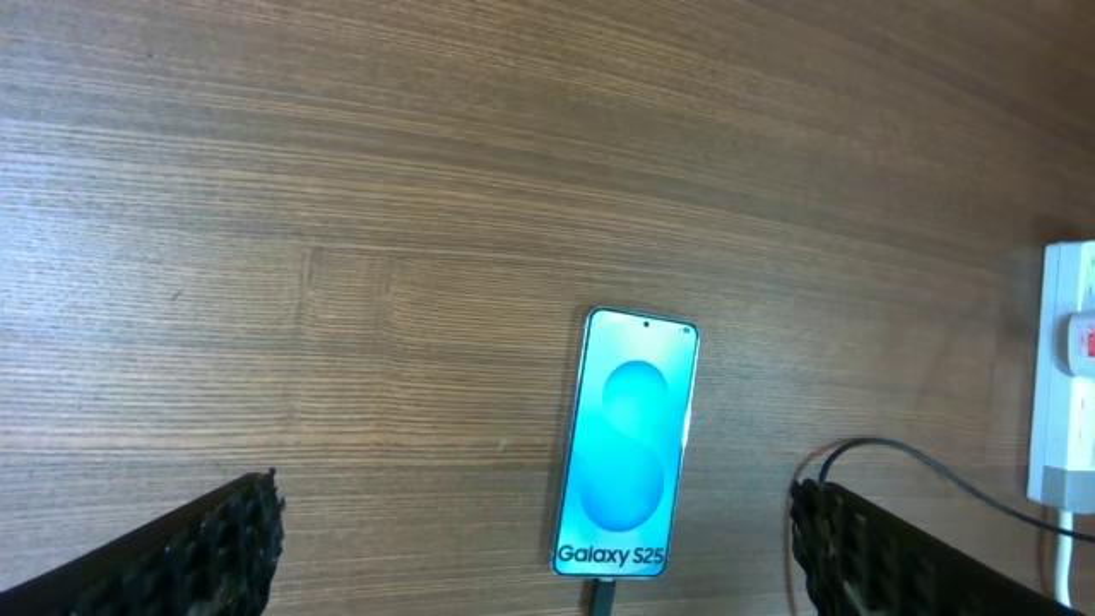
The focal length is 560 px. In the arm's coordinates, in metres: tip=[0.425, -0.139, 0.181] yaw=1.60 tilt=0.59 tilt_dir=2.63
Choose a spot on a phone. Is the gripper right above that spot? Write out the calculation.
Phone: at (640, 349)
Where the gripper would land: (422, 389)
Error right in the picture ≈ 0.118 m
Error up in the picture ≈ 0.021 m
Picture right, in the arm's axes = (cos(yaw), sin(yaw)) = (cos(1.60), sin(1.60)) = (-0.029, 1.000)
Picture up, in the arm's axes = (-sin(yaw), cos(yaw)) = (-1.000, -0.029)
Move = error right × picture right + error up × picture up = 0.118 × (-0.029, 1.000) + 0.021 × (-1.000, -0.029) = (-0.024, 0.117) m
Target = tip + move = (0.425, -0.139) + (-0.024, 0.117) = (0.401, -0.022) m
Distance to move = √((-0.024)² + 0.117²) = 0.119 m
Lined up (within 0.02 m)? 0.119 ≥ 0.02, so no
